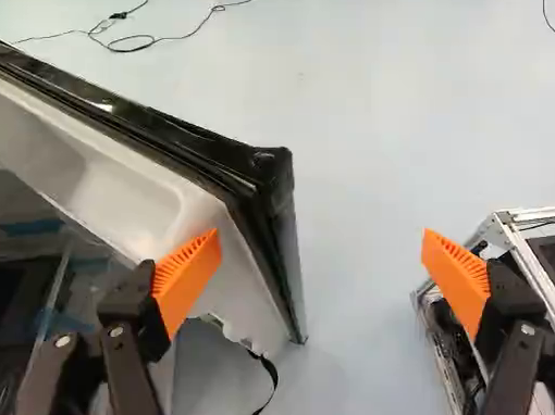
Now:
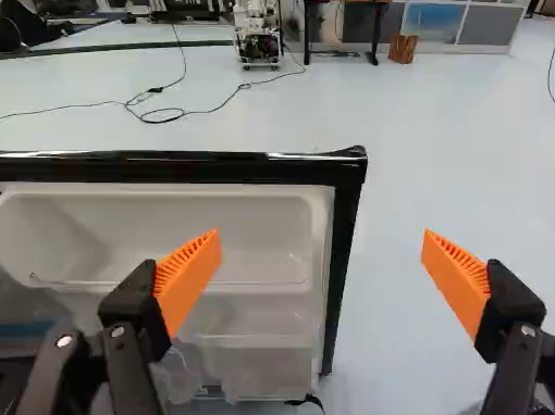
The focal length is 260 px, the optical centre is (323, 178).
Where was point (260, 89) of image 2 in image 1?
[236, 11]
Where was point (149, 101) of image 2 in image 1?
[114, 28]
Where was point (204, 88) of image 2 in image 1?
[173, 12]
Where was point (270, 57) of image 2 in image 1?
out of view
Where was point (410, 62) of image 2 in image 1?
out of view
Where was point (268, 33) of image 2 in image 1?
out of view
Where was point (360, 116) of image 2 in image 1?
[346, 39]
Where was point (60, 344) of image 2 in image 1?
on the gripper
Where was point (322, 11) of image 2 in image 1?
out of view
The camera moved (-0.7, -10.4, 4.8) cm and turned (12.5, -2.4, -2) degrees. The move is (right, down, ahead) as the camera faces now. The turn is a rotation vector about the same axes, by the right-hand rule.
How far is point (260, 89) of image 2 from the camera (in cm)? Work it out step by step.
In image 1: (236, 11)
Lens distortion: small
With the camera's turn undone = (236, 11) rotated by (-12.5, 2.4, 2) degrees = (261, 81)
Parallax in y = 81 - 89 = -8 px, too small to triangulate
Depth ≈ 268.0 cm
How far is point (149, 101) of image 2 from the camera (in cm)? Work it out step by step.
In image 1: (114, 28)
Lens distortion: small
With the camera's turn undone = (114, 28) rotated by (-12.5, 2.4, 2) degrees = (153, 93)
Parallax in y = 93 - 101 = -8 px, too small to triangulate
Depth ≈ 242.2 cm
